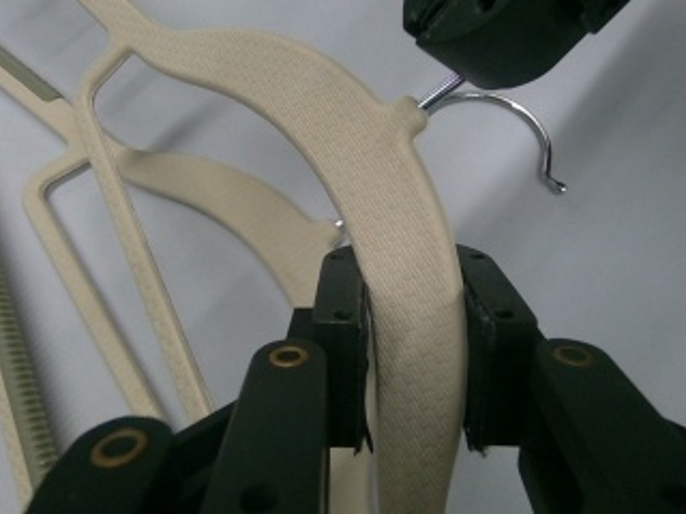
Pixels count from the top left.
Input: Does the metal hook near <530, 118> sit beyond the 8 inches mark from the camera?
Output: Nope
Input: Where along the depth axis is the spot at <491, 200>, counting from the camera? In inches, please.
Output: 5.7 inches
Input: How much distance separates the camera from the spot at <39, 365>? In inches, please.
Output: 5.3 inches
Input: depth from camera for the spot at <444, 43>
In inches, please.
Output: 2.7 inches
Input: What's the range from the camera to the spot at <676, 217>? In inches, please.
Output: 5.5 inches
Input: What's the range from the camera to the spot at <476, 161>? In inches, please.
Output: 5.9 inches
